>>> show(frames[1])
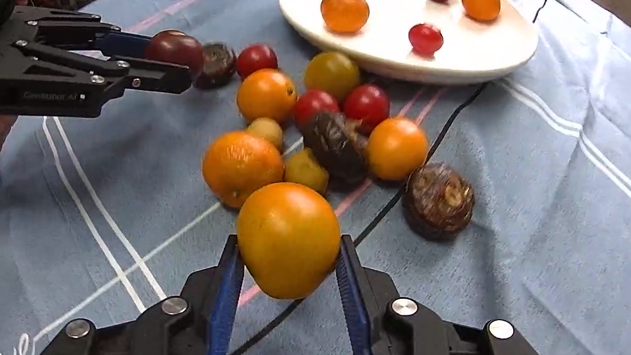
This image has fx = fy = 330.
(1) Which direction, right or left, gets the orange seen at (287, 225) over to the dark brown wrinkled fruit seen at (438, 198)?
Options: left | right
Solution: right
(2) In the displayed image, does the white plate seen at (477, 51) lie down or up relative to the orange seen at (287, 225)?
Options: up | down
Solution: up
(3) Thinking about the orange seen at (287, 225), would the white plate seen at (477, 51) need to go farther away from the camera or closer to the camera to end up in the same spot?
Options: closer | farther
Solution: closer
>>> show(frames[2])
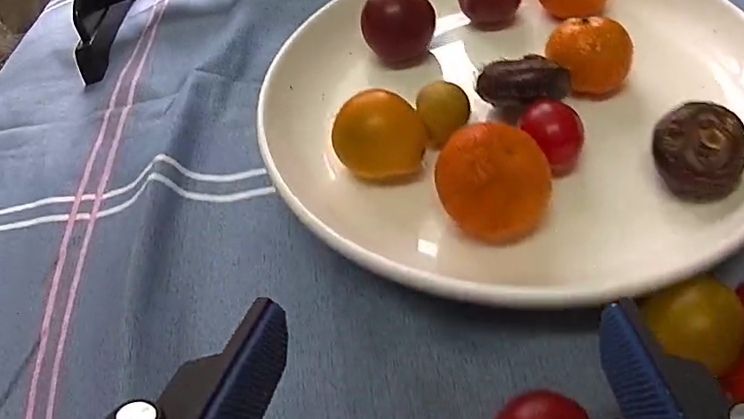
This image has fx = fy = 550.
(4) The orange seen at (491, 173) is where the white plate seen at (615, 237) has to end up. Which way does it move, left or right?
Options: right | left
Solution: left
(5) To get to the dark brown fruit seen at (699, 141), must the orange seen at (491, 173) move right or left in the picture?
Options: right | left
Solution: right
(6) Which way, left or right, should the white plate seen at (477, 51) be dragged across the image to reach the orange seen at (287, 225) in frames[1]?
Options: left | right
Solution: left
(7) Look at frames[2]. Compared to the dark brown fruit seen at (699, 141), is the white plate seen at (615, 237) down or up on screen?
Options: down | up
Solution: down
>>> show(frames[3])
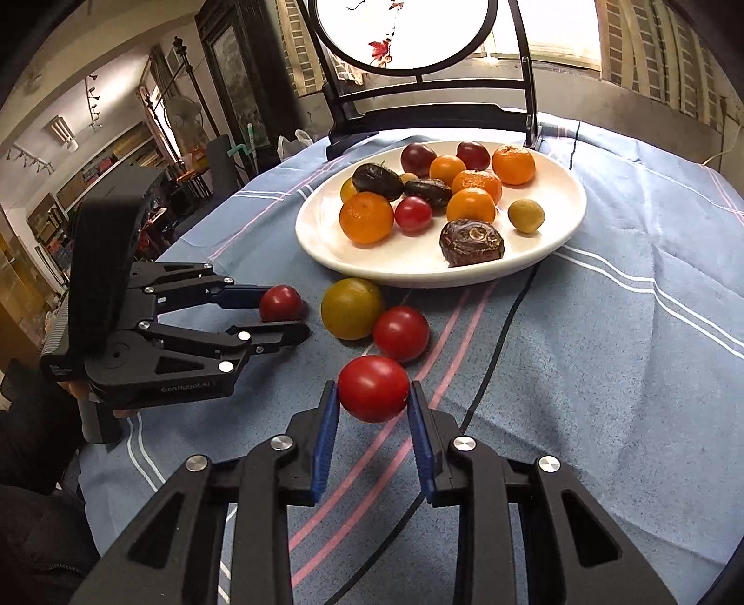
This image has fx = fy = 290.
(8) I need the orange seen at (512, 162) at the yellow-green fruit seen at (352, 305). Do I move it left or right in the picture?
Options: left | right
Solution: left
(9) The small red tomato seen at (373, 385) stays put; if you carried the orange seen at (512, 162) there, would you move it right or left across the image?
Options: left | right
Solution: left
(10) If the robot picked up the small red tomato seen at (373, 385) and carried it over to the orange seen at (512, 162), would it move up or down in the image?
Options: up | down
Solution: up
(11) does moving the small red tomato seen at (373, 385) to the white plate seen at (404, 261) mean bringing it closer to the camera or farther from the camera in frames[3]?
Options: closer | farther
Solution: farther
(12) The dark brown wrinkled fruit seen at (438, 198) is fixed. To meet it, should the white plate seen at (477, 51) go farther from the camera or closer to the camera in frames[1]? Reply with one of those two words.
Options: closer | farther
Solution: closer
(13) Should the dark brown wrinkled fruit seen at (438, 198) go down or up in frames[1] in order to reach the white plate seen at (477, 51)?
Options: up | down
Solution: up
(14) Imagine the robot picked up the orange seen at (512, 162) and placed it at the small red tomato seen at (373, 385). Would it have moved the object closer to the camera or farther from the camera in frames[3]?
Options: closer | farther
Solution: closer
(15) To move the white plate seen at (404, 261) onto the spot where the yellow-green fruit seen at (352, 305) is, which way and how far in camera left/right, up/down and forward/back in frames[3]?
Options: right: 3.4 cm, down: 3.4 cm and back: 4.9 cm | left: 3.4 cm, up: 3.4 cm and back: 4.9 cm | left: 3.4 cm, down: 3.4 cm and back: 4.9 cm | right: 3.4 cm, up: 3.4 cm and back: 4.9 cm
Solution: left: 3.4 cm, down: 3.4 cm and back: 4.9 cm
